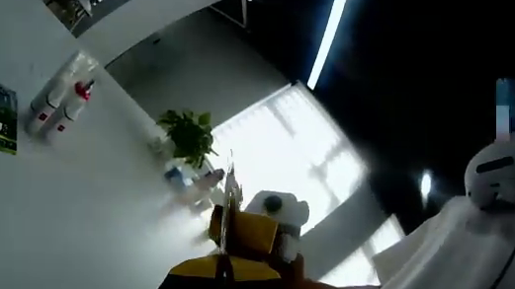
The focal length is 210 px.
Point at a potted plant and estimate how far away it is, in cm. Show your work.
Location: (187, 128)
Edge pixels: (184, 110), (188, 163)
Span in the image = sqrt((188 - 184)^2 + (163 - 110)^2) = 53 px
True span: about 31.1 cm
Distance = focal length * true span / span in the image = 210 * 31.1 / 53 = 123.2 cm
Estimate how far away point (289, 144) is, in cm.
258.6
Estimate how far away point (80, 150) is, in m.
0.43
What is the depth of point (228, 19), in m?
3.07
